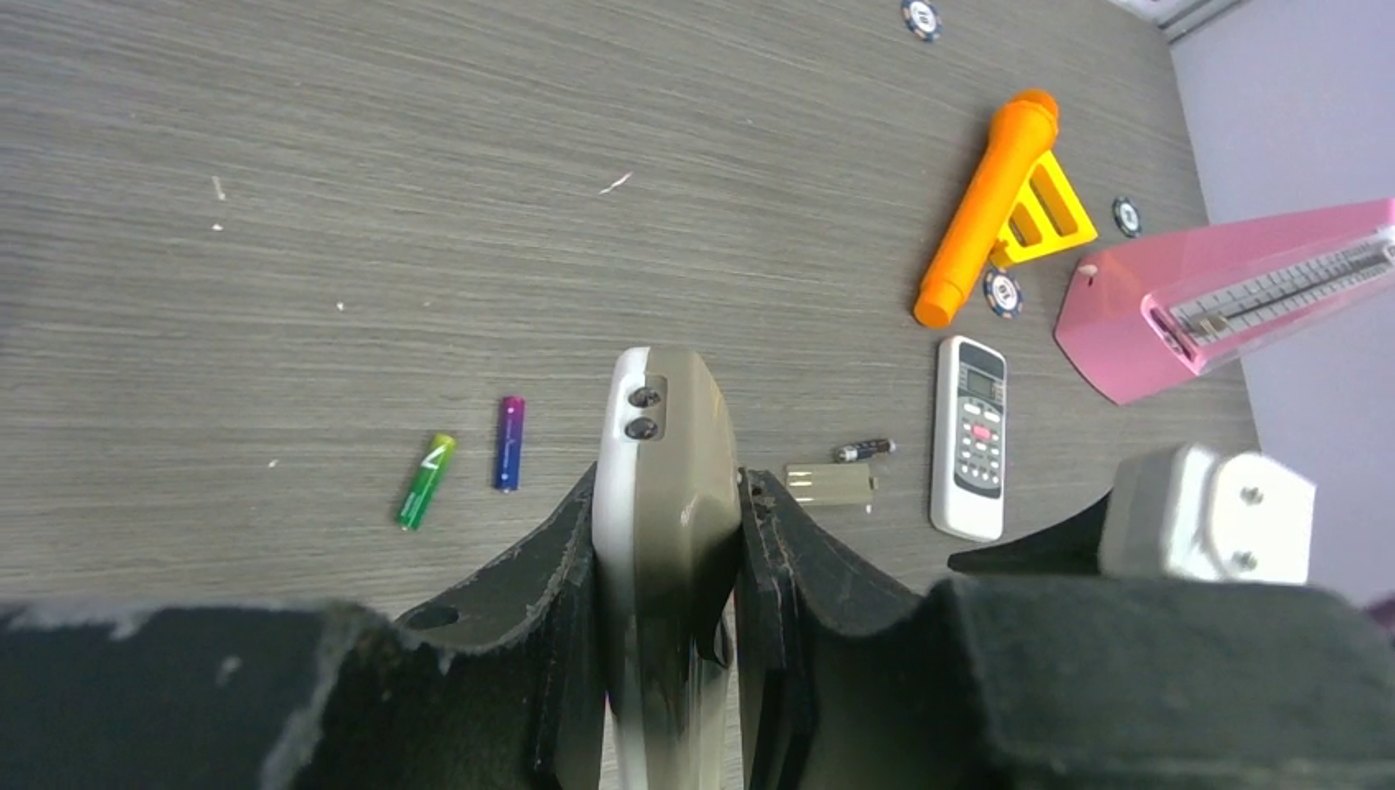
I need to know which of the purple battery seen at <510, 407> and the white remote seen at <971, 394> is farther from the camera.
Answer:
It's the white remote.
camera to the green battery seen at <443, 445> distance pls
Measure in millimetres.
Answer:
311 millimetres or so.
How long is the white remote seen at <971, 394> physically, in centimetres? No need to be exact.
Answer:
It's 13 centimetres long.
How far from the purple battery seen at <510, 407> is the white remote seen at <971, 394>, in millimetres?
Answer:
~307 millimetres
